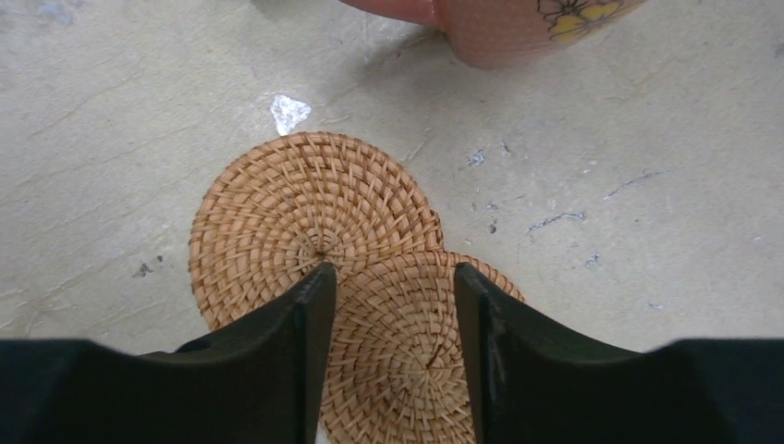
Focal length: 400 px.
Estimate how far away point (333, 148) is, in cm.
17.0
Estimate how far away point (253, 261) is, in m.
0.17
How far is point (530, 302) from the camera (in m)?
0.18
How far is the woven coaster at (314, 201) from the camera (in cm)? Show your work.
True size ≈ 9.8 cm
Opposite edges: (190, 253), (409, 176)
Size in the image = √((409 - 190)² + (253 - 176)²) = 232 px
Depth = focal length × true size / size in the image = 400 × 9.8 / 232 = 16.9 cm
